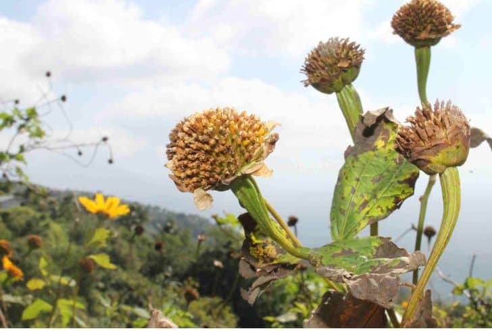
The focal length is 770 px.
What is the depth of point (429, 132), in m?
0.231
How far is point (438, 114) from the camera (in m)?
0.232
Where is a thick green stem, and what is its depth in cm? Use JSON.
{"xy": [442, 235], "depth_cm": 23.2}
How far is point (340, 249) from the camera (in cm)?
21.9
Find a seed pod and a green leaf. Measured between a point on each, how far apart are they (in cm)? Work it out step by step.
Seed pod: pixel (217, 151), depth ≈ 23.8 cm
Green leaf: pixel (370, 177), depth ≈ 25.3 cm
Gap across the image ≈ 5.0 cm
Depth gap = 25.3 − 23.8 = 1.5 cm
Total distance = √(gap across the image² + depth gap²) = √(5.0² + 1.5²) = 5.2 cm
